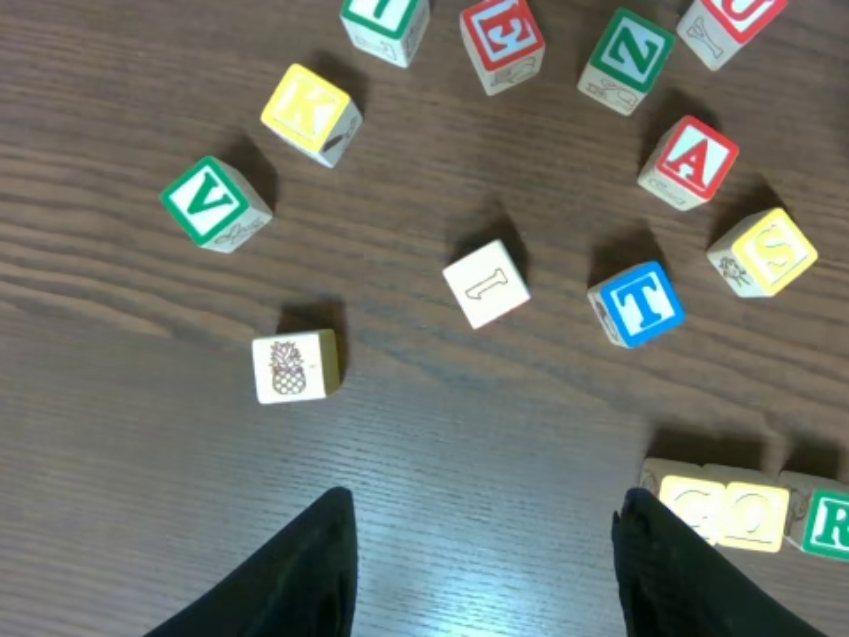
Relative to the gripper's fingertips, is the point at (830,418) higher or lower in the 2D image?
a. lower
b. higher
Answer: b.
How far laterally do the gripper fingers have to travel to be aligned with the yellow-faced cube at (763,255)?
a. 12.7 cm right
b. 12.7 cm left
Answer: a.
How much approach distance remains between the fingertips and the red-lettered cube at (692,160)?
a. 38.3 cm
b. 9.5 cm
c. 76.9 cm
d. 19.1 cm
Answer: d.
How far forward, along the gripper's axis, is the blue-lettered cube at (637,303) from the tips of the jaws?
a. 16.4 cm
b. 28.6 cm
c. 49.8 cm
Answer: a.
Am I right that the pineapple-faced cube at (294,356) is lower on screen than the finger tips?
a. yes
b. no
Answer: b.
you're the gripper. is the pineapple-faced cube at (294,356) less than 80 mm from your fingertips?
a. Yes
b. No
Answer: b.
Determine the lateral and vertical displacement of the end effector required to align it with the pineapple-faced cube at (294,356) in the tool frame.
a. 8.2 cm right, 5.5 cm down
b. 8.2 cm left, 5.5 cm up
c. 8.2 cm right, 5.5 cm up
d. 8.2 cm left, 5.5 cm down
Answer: d.
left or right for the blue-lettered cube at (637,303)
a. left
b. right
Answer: b.
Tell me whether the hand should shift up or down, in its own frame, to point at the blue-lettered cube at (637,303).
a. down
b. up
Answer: a.
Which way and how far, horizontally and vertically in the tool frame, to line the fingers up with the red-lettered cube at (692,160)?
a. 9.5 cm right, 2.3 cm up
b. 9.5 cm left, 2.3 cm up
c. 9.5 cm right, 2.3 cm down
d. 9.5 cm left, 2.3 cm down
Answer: a.
